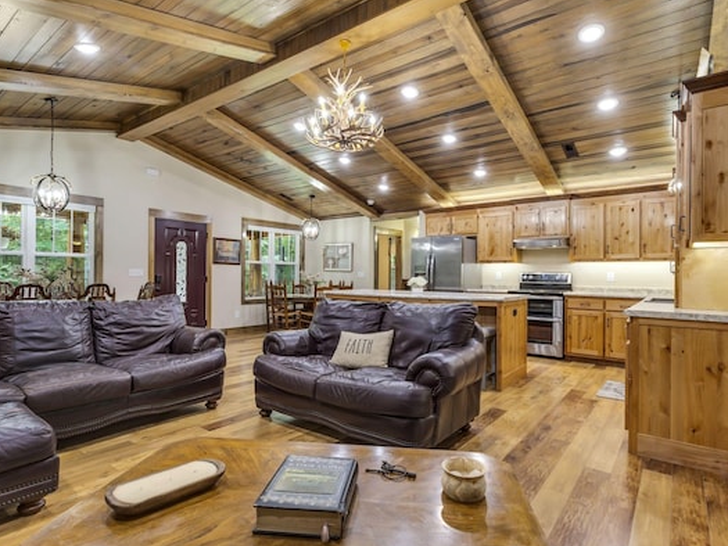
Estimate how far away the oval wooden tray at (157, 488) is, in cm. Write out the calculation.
Opposite edges: (107, 505), (225, 468)
Physical span ≈ 38.1 cm
Span in the image = √((225 - 107)² + (505 - 468)²) = 124 px
Focal length ≈ 430 px
Depth = focal length · physical span / span in the image = 430 · 38.1 / 124 = 132.1 cm
